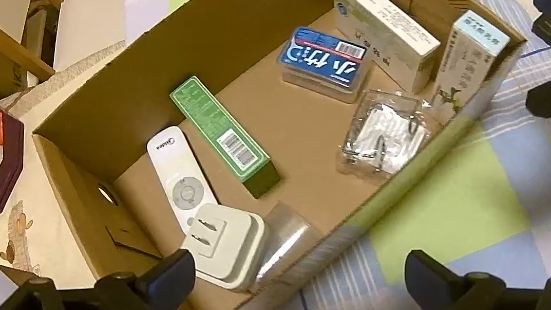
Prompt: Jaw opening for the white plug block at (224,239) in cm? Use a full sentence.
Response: Width-wise, the white plug block at (224,239) comes in at 6.1 centimeters.

